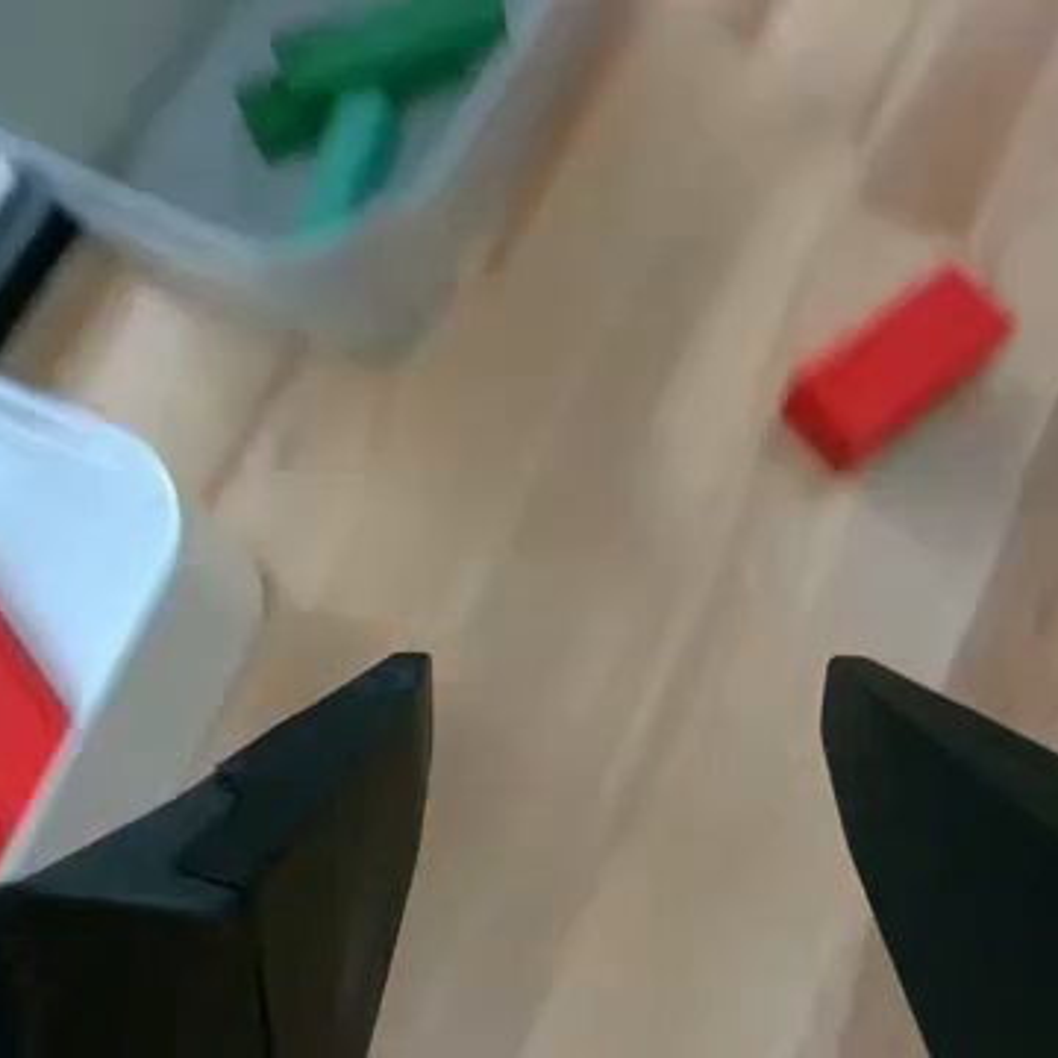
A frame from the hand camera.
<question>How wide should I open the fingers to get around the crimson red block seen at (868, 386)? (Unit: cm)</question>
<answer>2.9 cm</answer>
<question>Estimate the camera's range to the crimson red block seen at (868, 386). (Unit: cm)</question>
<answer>26.8 cm</answer>
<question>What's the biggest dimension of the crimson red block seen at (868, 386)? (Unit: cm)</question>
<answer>6.6 cm</answer>
